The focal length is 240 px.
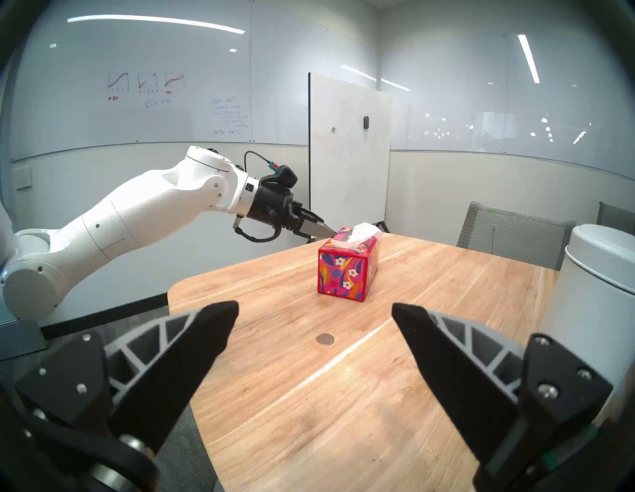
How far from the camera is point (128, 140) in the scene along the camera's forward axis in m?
1.38

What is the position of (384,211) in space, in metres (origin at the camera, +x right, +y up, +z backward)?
(0.902, 0.383, -3.062)

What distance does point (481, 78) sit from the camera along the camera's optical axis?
6.569 ft

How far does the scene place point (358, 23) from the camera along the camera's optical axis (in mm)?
2360

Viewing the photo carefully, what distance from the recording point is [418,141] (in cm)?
266.4

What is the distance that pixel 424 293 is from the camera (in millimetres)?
614

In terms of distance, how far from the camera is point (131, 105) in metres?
1.32

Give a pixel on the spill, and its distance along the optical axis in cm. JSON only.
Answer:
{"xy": [325, 339], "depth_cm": 45.2}

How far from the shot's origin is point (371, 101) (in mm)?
2376

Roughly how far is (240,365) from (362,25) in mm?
3404

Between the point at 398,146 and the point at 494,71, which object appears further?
the point at 398,146

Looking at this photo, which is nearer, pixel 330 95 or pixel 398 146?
pixel 330 95

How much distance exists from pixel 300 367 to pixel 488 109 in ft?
9.23

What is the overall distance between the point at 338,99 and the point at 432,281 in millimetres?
1981

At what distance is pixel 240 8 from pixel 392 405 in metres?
2.50

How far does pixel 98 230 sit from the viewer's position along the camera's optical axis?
291 millimetres

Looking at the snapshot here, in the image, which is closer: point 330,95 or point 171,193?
point 171,193

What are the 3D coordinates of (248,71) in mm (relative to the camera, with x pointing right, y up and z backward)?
(-517, 1345, -1766)
